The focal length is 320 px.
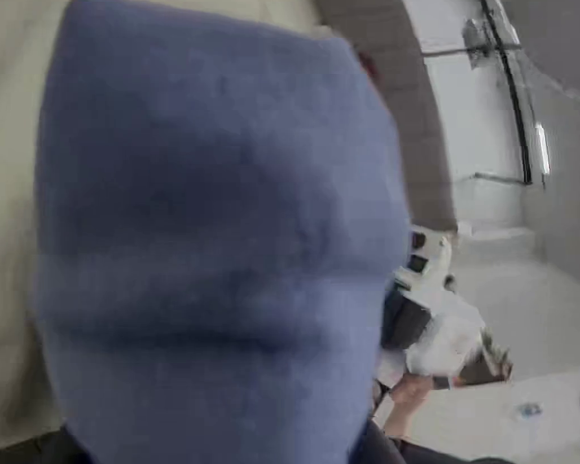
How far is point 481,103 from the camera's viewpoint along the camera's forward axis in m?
5.241

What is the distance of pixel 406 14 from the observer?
3.068ft

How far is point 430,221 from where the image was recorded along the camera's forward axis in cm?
100.6

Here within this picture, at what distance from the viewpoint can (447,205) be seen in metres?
0.988

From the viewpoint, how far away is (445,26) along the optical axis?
5241mm

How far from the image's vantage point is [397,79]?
0.976m

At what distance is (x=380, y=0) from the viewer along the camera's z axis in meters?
0.948

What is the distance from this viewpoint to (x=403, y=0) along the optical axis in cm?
93.3

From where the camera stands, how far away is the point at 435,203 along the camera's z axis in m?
0.994
